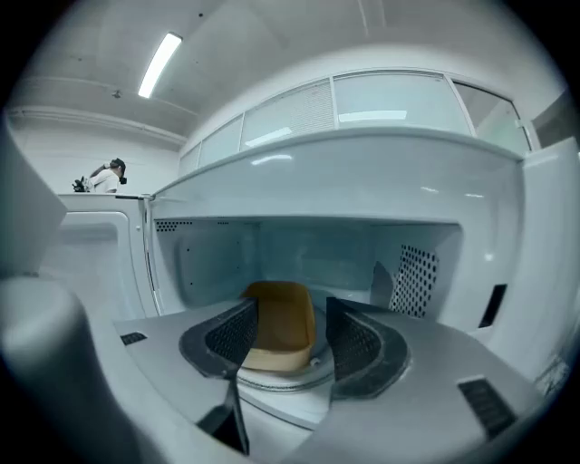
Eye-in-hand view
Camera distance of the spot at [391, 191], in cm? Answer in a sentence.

Measured from the camera, the spot at [391, 191] is 4.0 cm away.

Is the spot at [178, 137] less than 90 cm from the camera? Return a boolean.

False

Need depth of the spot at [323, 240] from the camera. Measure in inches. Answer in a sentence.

The camera sees the spot at [323, 240] at a depth of 12.6 in.

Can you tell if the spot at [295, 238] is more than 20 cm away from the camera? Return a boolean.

True

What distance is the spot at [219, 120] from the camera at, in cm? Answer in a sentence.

The spot at [219, 120] lies at roughly 162.2 cm from the camera.

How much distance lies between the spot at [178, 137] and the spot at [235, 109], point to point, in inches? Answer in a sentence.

Between the spot at [178, 137] and the spot at [235, 109], the distance is 67.0 in.

